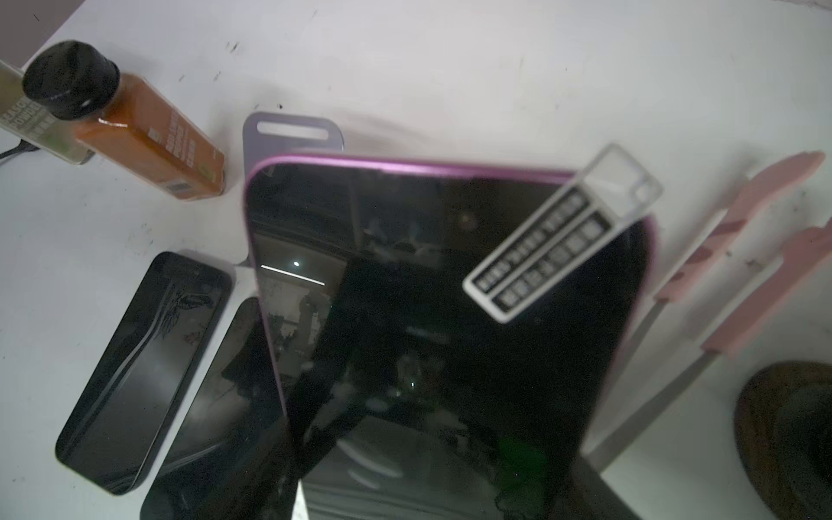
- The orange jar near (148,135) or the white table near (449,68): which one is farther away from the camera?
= white table
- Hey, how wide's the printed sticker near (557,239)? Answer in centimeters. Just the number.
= 1.1
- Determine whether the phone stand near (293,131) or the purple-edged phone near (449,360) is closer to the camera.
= purple-edged phone
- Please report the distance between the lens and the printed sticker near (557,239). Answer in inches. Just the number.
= 1.8
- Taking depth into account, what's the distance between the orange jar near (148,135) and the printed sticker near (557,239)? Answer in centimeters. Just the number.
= 25.2
